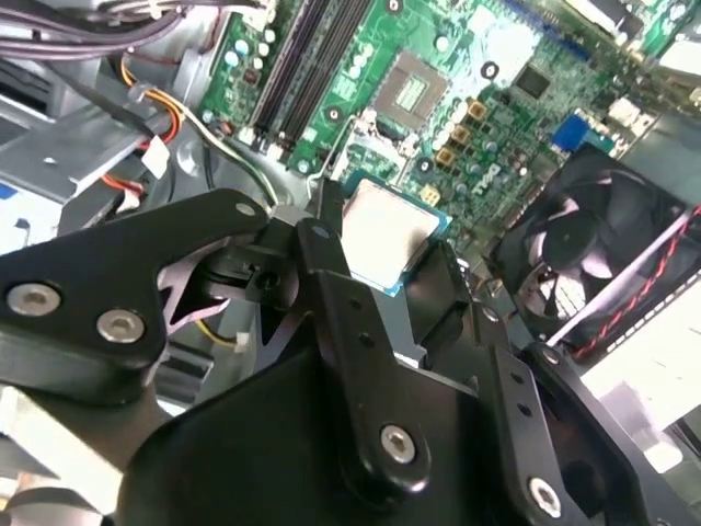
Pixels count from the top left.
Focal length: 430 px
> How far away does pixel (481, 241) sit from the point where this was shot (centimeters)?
33.5 cm from the camera.
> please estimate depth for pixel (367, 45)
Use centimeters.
Depth: 27.1 cm.
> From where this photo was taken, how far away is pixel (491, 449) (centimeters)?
Roughly 7.5 cm from the viewpoint.
